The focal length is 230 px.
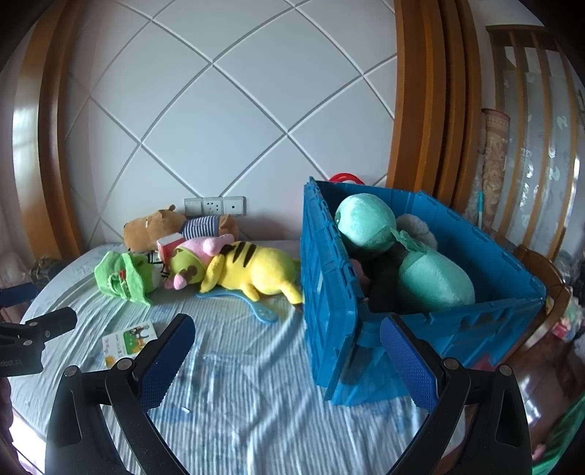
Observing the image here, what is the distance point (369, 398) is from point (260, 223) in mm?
769

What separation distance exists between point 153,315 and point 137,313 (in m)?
0.053

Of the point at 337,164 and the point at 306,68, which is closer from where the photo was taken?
the point at 306,68

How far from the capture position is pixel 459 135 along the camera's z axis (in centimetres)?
68.1

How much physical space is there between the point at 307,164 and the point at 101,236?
1039 millimetres

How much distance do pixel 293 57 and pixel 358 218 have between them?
75.3 cm

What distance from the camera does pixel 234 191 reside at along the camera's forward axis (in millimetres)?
861

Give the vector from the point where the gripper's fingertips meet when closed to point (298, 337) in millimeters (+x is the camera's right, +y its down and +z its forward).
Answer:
(25, 175, 379)

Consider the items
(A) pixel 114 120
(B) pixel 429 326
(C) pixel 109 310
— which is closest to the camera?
(B) pixel 429 326

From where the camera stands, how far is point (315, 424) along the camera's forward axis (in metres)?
0.319

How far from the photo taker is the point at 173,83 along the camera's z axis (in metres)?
0.603

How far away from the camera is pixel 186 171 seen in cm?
78.9

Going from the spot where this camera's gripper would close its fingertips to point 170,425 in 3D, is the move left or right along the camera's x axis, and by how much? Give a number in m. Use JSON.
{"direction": "left", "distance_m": 0.218}

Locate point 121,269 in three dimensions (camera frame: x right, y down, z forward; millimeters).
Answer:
(-459, 59, 498)

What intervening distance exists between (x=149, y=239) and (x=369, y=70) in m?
1.104

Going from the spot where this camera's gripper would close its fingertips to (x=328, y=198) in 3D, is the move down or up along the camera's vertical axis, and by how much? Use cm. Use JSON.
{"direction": "up", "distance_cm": 19.2}

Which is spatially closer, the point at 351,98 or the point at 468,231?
the point at 468,231

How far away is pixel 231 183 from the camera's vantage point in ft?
2.771

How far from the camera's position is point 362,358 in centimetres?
21.5

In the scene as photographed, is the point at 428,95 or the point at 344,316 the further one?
the point at 428,95

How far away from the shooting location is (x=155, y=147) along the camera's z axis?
2.346 ft

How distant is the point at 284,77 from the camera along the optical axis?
0.664 meters

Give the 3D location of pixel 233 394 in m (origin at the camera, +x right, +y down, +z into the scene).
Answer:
(-0.105, 0.286, 0.365)

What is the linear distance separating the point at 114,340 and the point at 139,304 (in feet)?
0.522

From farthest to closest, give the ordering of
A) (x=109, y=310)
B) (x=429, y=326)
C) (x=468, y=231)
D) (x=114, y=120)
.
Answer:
(x=114, y=120), (x=109, y=310), (x=468, y=231), (x=429, y=326)

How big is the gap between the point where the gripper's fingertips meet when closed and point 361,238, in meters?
0.205

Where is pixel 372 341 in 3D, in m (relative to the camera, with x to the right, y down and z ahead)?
(0.077, 0.084, 0.183)
